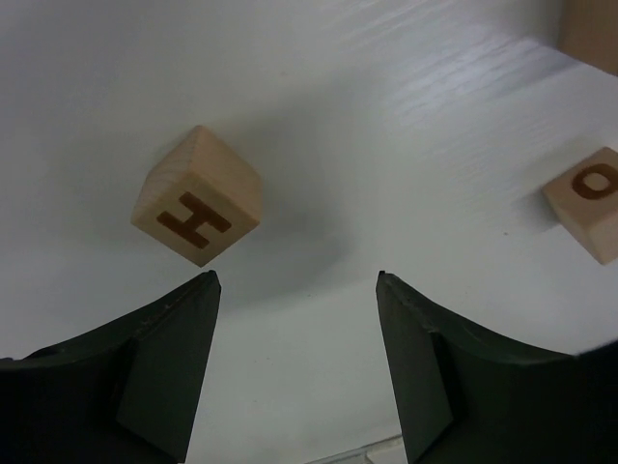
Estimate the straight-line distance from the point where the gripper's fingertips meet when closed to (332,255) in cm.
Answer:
3.3

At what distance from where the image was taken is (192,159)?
0.374 ft

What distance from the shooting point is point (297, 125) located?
0.439ft

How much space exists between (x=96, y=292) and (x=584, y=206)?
21.4cm

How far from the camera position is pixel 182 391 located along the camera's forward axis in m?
0.108

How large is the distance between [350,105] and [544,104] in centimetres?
7.4

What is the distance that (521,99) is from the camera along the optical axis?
0.449ft

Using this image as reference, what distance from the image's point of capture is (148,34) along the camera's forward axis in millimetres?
110

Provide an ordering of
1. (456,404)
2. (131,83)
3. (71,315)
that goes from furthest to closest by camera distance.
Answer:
(71,315) → (131,83) → (456,404)

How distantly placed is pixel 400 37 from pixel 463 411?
107 mm

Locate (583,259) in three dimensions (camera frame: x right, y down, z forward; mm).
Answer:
(144, 14, 200)

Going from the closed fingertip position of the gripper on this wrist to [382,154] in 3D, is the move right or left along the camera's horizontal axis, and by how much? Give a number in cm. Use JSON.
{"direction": "right", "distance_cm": 3.4}

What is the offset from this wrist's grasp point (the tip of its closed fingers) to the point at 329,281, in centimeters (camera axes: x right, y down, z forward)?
(1.5, 0.6, 3.9)

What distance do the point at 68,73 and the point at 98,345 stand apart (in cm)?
8.7

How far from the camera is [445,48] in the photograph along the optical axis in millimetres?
123

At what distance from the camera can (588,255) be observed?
0.649 ft

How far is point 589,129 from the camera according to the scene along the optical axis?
14.9cm

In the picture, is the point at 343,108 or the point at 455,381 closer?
the point at 455,381

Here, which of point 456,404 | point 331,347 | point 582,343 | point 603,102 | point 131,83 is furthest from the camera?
point 582,343

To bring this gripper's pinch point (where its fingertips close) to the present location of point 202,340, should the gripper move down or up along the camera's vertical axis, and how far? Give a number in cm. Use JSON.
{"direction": "down", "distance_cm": 1.8}

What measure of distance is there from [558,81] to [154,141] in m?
0.145

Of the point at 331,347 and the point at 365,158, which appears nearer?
the point at 365,158

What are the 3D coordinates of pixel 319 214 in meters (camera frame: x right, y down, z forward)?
(0.003, -0.008, 0.160)

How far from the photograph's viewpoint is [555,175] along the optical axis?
0.162 metres

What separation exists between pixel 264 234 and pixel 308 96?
62mm

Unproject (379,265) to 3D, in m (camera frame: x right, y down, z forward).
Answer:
(0.032, 0.016, 0.185)
